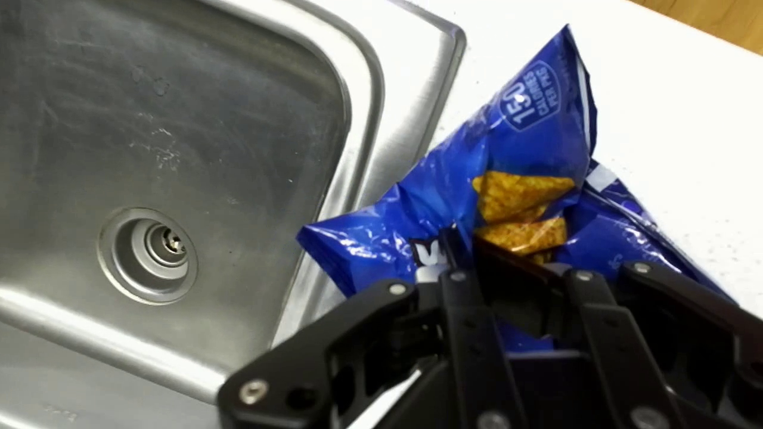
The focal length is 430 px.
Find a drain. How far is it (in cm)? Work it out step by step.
Position in the image: (146, 254)
Endpoints: (110, 218), (184, 293)
Apparent span = √((184 − 110)² + (293 − 218)²) = 105 px
True span ≈ 11.3 cm
Distance = focal length × true span / apparent span = 430 × 11.3 / 105 = 46.3 cm
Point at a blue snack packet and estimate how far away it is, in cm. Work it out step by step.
Position in the image: (493, 183)
Endpoints: (440, 144), (525, 254)
Apparent span = √((525 − 440)² + (254 − 144)²) = 139 px
True span ≈ 5.0 cm
Distance = focal length × true span / apparent span = 430 × 5.0 / 139 = 15.5 cm
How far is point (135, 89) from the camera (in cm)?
41.2
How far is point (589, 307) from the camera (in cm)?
10.1
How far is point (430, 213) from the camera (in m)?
0.160
